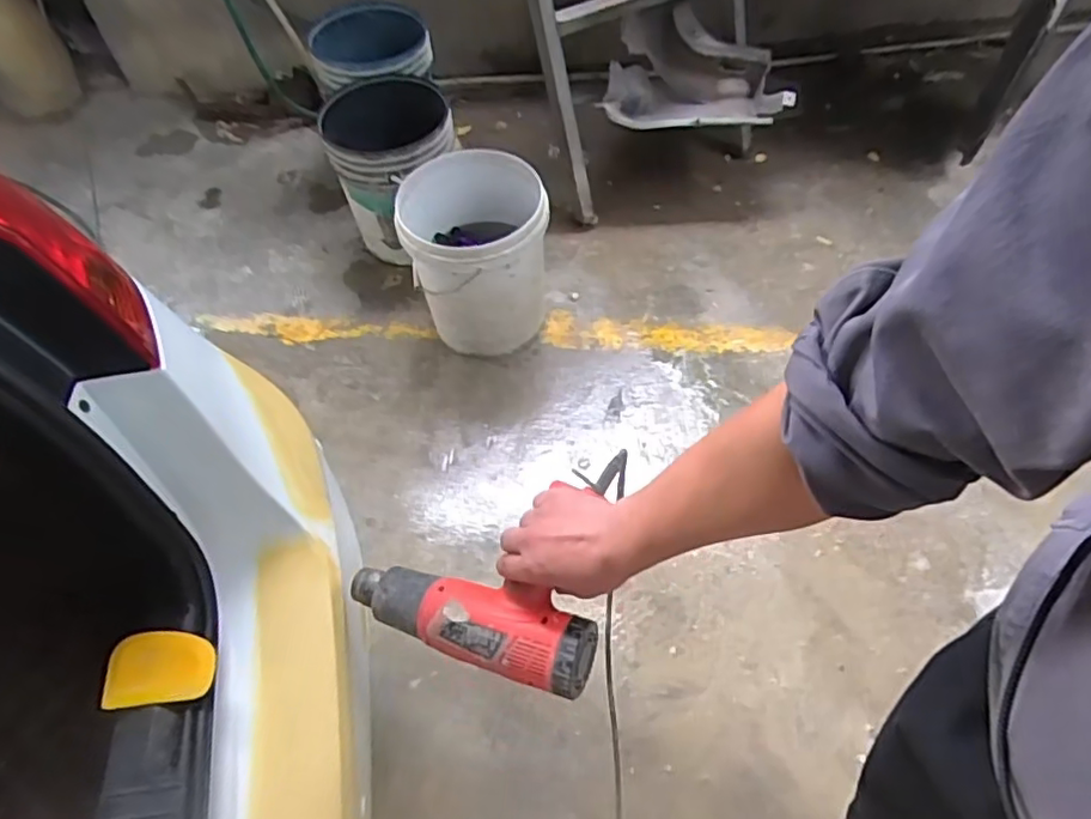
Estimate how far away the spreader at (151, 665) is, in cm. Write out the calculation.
Edge pixels: (105, 674), (216, 661)
Physical size ≈ 10.1 cm
Size in pixels = √((216 - 105)² + (674 - 661)²) = 112 px
Focal length ≈ 690 px
Distance from the camera = focal length · physical size / size in pixels = 690 · 10.1 / 112 = 62.2 cm
